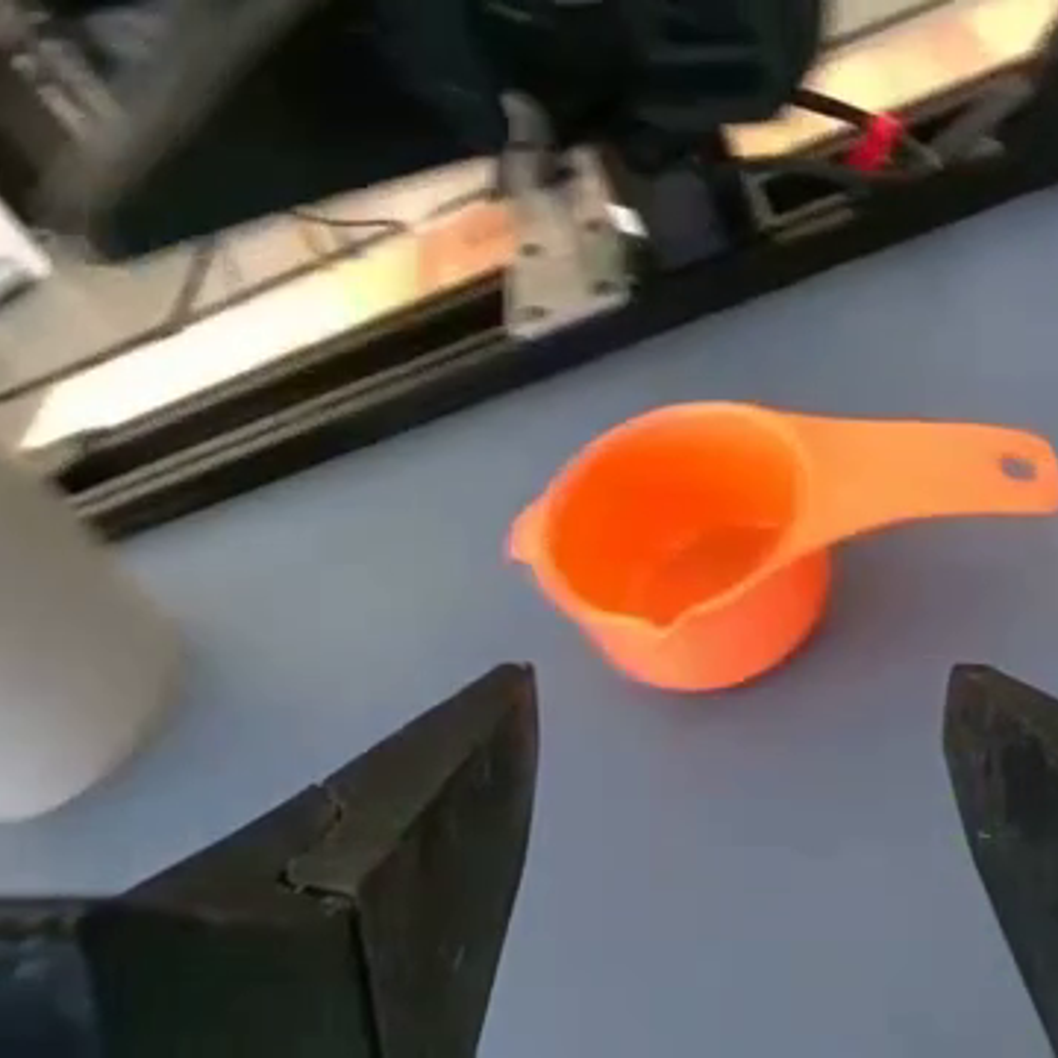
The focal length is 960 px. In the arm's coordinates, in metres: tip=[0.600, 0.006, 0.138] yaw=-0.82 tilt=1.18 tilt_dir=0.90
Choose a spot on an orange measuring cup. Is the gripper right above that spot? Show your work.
Orange measuring cup: at (680, 530)
Spot straight below the gripper: (925, 1050)
Error right in the image ≈ -0.039 m
Error up in the image ≈ 0.135 m
Image right, in the arm's axes = (cos(yaw), sin(yaw)) = (cos(-0.82), sin(-0.82)) = (0.682, -0.731)
Image up, in the arm's axes = (-sin(yaw), cos(yaw)) = (0.731, 0.682)
Move = error right × image right + error up × image up = -0.039 × (0.682, -0.731) + 0.135 × (0.731, 0.682) = (0.072, 0.121) m
Target = tip + move = (0.600, 0.006) + (0.072, 0.121) = (0.672, 0.127) m
Distance to move = √(0.072² + 0.121²) = 0.141 m
Lined up (within 0.02 m)? 0.141 ≥ 0.02, so no
